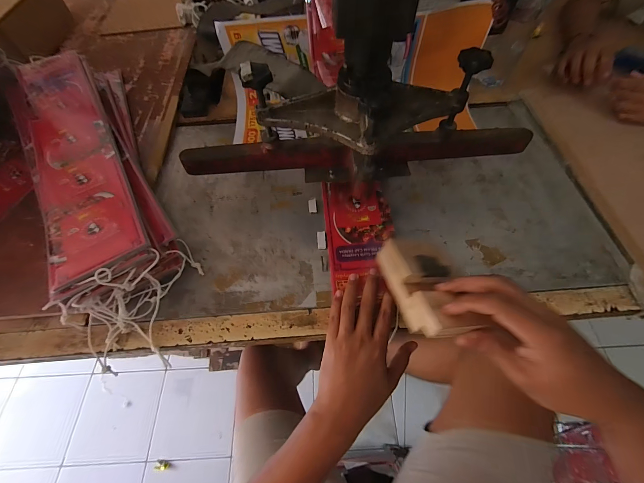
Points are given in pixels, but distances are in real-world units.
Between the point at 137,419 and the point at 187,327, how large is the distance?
1.107m

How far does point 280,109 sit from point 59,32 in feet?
2.986

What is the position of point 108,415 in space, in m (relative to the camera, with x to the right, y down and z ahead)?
(-0.843, 0.688, 1.134)

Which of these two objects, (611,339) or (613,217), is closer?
(613,217)

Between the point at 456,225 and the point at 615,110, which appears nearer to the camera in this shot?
the point at 456,225

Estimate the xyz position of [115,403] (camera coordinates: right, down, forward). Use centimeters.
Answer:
(-83.2, 65.1, 115.5)

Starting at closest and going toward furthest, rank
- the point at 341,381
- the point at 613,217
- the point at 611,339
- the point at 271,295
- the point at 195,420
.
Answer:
the point at 341,381 < the point at 271,295 < the point at 613,217 < the point at 195,420 < the point at 611,339

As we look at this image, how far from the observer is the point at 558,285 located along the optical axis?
400 millimetres

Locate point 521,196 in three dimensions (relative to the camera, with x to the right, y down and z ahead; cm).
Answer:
(33.1, -7.5, 47.7)

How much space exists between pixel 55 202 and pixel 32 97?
0.301 m

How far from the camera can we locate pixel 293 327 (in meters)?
0.381

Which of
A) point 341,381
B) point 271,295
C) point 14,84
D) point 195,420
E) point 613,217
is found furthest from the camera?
point 195,420

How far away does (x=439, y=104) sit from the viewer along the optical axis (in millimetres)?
351

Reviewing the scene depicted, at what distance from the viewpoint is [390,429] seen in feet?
3.563

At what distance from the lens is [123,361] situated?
3.932ft

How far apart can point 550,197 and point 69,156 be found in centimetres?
77.4

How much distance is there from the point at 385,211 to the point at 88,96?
57.9cm

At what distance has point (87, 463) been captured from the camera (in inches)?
41.62

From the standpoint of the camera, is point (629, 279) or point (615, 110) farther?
point (615, 110)

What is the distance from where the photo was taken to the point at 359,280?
1.301 ft

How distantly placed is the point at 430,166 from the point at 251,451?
626 mm

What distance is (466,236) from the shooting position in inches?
17.25

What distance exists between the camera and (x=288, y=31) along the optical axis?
0.517m
